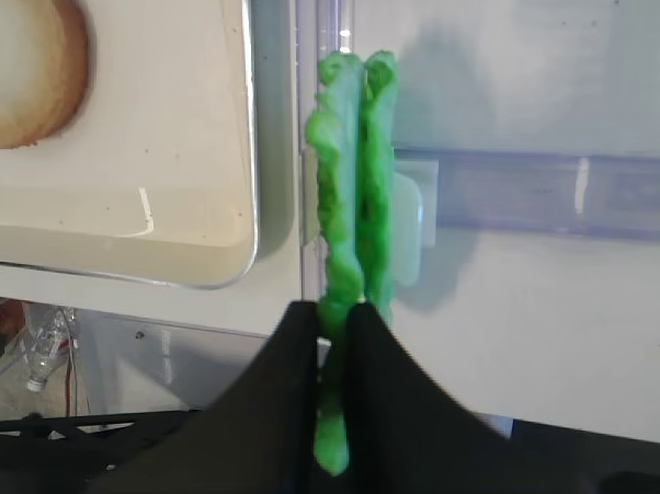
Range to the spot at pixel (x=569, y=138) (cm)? Depth: 20.6 cm.
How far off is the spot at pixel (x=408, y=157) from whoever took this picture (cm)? 22.4 cm.
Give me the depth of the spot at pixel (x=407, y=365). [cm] Somewhere near 9.0 cm.
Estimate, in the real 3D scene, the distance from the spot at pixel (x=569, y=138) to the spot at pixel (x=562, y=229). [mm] About 38 mm apart.
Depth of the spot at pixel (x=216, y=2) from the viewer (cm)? 21.7 cm, roughly.
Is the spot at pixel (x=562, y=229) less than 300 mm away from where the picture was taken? yes
